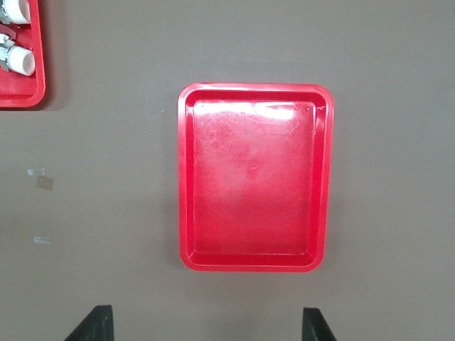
Query: Report fingertip-to-tray near <255, 141> range.
a: 21.4cm
b: 4.9cm
c: 10.2cm
d: 44.8cm
Result: d
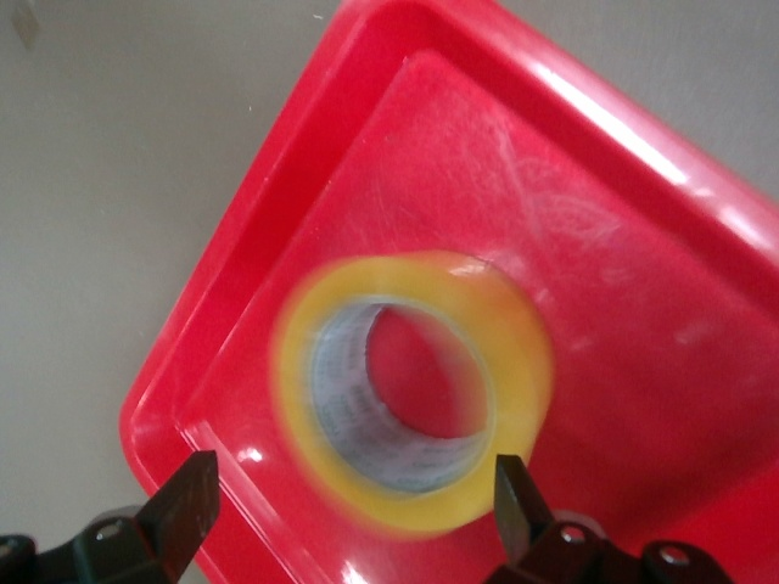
Query: Report fingertip-to-tape near <412, 481> range.
a: 4.1cm
b: 6.9cm
Result: a
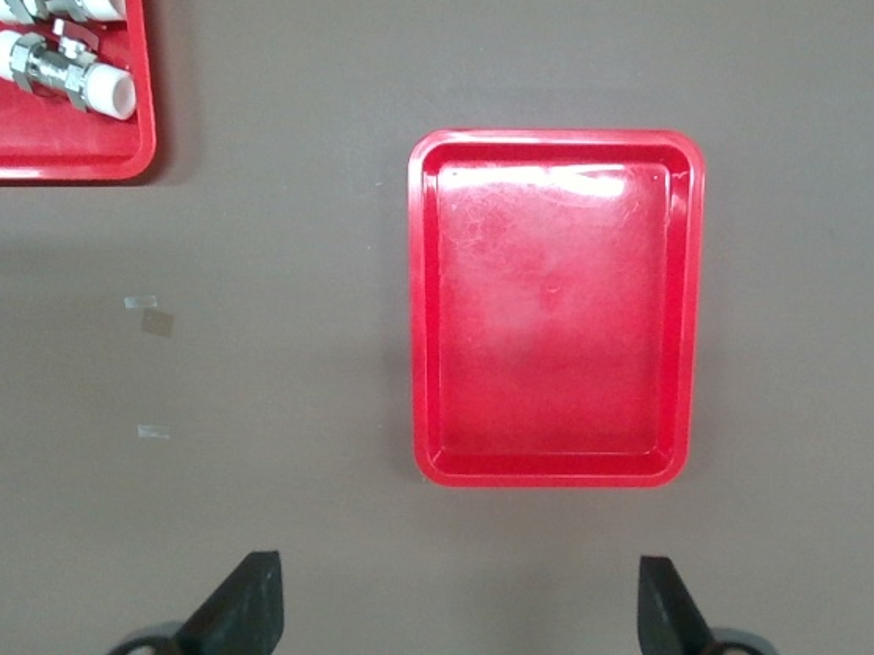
Query: Report fingertip-to-tray near <556, 239> range.
a: 44.5cm
b: 252.5cm
c: 141.5cm
d: 79.3cm
Result: a
